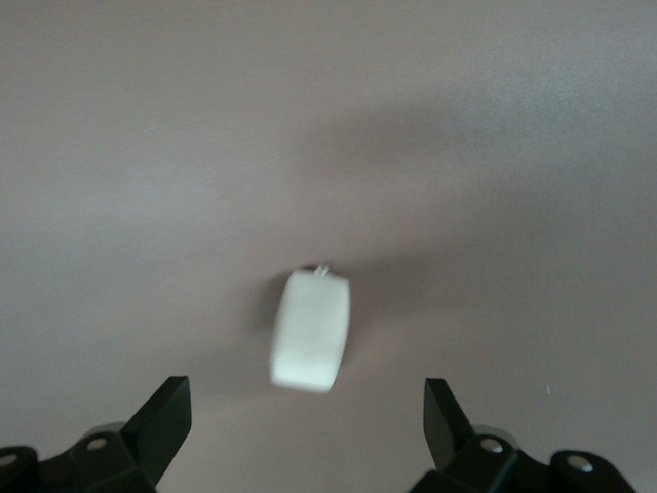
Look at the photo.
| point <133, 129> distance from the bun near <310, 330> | 0.145 metres |
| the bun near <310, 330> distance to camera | 0.208 metres |
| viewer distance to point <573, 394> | 0.254 metres |
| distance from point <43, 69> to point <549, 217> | 0.291 metres |
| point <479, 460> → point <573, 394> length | 0.201 metres |
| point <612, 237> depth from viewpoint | 0.235 metres |
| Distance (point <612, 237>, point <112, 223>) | 0.293 metres |
